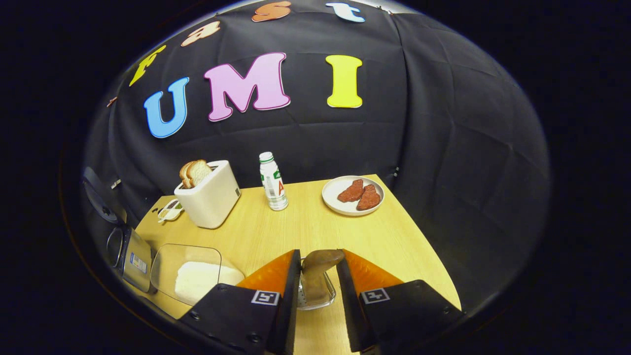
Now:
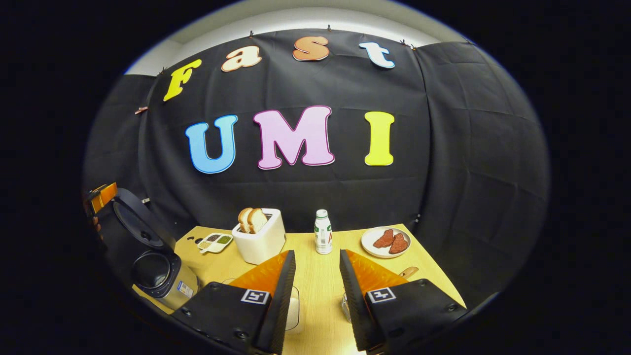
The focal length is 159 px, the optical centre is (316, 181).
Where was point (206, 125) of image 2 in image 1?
[161, 93]
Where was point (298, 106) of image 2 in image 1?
[251, 56]
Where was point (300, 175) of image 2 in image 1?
[254, 122]
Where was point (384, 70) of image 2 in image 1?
[352, 23]
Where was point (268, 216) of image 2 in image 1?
[213, 168]
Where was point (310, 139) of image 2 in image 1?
[262, 84]
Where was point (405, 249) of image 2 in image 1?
[377, 204]
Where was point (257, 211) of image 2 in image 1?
[198, 163]
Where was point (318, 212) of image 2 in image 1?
[262, 155]
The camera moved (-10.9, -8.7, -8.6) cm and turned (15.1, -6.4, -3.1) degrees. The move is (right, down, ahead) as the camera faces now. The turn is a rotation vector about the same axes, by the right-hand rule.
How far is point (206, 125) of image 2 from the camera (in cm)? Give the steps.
Same point in image 1: (161, 93)
Lens distortion: too large to triangulate
Depth ~ 61.4 cm
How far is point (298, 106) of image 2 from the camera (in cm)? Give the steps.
Same point in image 1: (251, 56)
Lens distortion: too large to triangulate
Depth ~ 66.4 cm
